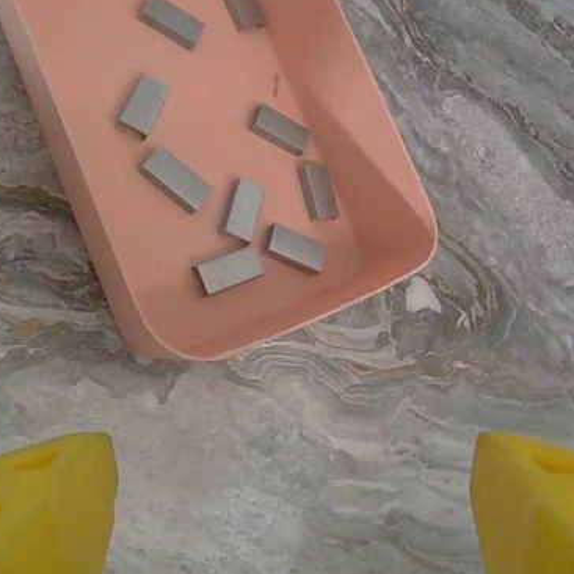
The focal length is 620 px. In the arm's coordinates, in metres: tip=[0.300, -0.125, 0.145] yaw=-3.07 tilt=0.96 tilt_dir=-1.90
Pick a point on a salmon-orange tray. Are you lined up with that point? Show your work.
Salmon-orange tray: pixel (82, 0)
Spot straight below the gripper: (96, 483)
Gap right in the image ≈ -0.031 m
Gap up in the image ≈ 0.182 m
Image right, in the arm's axes = (cos(yaw), sin(yaw)) = (cos(-3.07), sin(-3.07)) = (-0.997, -0.072)
Image up, in the arm's axes = (-sin(yaw), cos(yaw)) = (0.072, -0.997)
Move = gap right × image right + gap up × image up = -0.031 × (-0.997, -0.072) + 0.182 × (0.072, -0.997) = (0.044, -0.179) m
New position = tip + move = (0.300, -0.125) + (0.044, -0.179) = (0.344, -0.304) m
Distance to move = √(0.044² + (-0.179)²) = 0.184 m
Lined up (within 0.02 m)? 0.184 ≥ 0.02, so no
